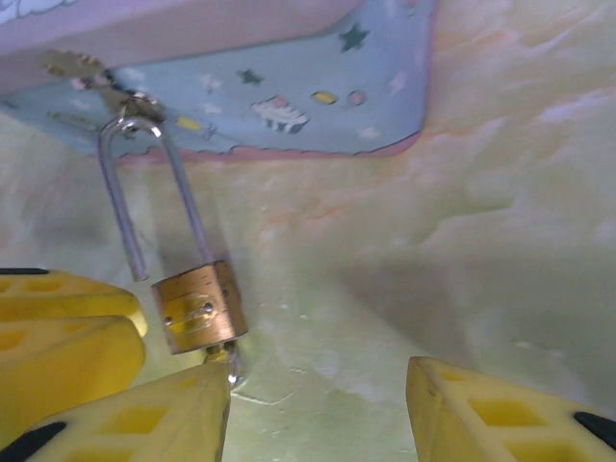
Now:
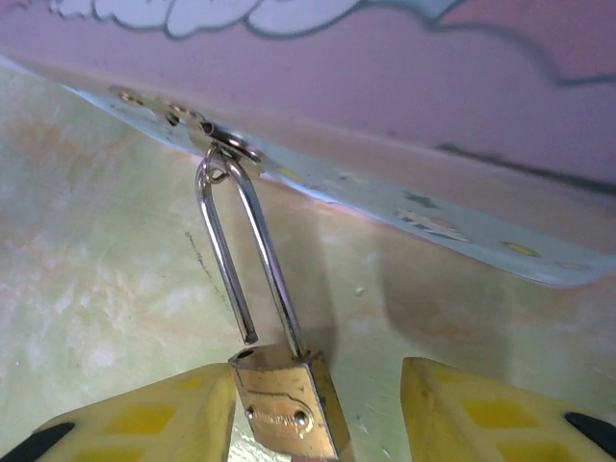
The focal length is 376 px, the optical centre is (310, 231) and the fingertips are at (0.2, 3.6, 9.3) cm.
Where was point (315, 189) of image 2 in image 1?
[213, 134]
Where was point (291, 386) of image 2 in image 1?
[200, 283]
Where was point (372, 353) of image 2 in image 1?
[281, 250]
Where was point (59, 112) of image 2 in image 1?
[8, 169]
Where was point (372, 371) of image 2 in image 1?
[283, 263]
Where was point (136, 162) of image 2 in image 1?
[80, 183]
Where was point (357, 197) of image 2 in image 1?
[231, 115]
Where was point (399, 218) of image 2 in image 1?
[266, 126]
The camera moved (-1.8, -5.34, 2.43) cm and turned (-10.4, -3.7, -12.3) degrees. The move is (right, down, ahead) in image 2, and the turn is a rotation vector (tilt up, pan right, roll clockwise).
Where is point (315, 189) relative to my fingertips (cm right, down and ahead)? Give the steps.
Match in image 1: (213, 134)
Lens distortion: small
With the camera's turn undone = (213, 134) rotated by (10.4, 3.7, 12.3) degrees = (264, 42)
Parallax in y = 42 - 189 = -147 px
Pixels from centre = 42 - 231 = -189 px
Depth = (focal length * move down - pixels from centre * move ahead) / parallax = (376 * (-5.34) - (-189) * 2.43) / (-147) = (-2007.84 - (-459.27)) / (-147) = -1548.57 / (-147) = 10.5 cm
Right of the camera = (x - centre x) * depth / focal length = (315 - 310) * 10.5 / 376 = 0.1 cm
Down from the camera = (y - centre y) * depth / focal length = (189 - 231) * 10.5 / 376 = -1.2 cm
From the fingertips = (right, down, depth) - fingertips = (0.1, -1.2, 10.5) - (0.2, 3.6, 9.3) = (-0.1, -4.8, 1.2) cm
If I closed now, would that point be between the fingertips? no
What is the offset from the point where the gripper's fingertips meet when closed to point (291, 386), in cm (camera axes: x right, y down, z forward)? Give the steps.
Match in image 1: (200, 283)
Lens distortion: small
With the camera's turn undone = (200, 283) rotated by (10.4, 3.7, 12.3) degrees = (225, 193)
Parallax in y = 193 - 386 = -193 px
Pixels from centre = 193 - 231 = -38 px
Depth = (focal length * move down - pixels from centre * move ahead) / parallax = (376 * (-5.34) - (-38) * 2.43) / (-193) = (-2007.84 - (-92.34)) / (-193) = -1915.5 / (-193) = 9.9 cm
Right of the camera = (x - centre x) * depth / focal length = (291 - 310) * 9.9 / 376 = -0.5 cm
Down from the camera = (y - centre y) * depth / focal length = (386 - 231) * 9.9 / 376 = 4.1 cm
From the fingertips = (right, down, depth) - fingertips = (-0.5, 4.1, 9.9) - (0.2, 3.6, 9.3) = (-0.7, 0.5, 0.6) cm
If I closed now, would that point be between the fingertips? yes
